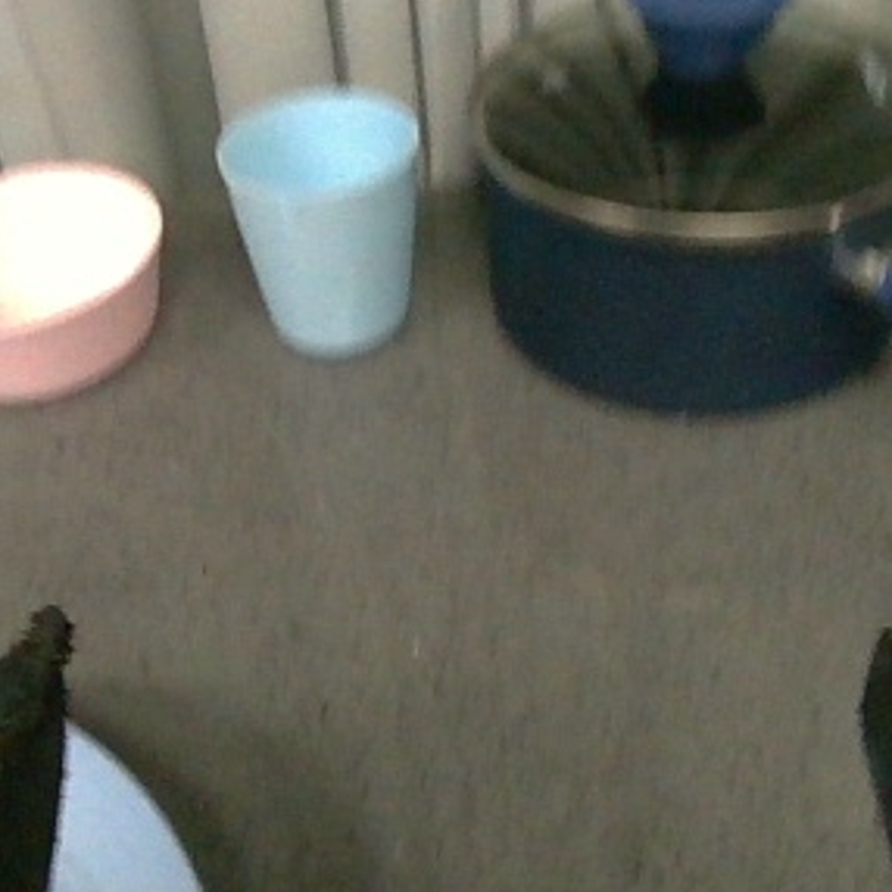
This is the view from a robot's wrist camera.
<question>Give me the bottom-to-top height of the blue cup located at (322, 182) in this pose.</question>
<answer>about 0.08 m</answer>
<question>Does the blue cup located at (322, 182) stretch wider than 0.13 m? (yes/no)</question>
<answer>no</answer>
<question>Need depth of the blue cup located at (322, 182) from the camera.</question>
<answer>about 0.50 m</answer>
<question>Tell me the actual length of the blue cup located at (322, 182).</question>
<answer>about 0.11 m</answer>
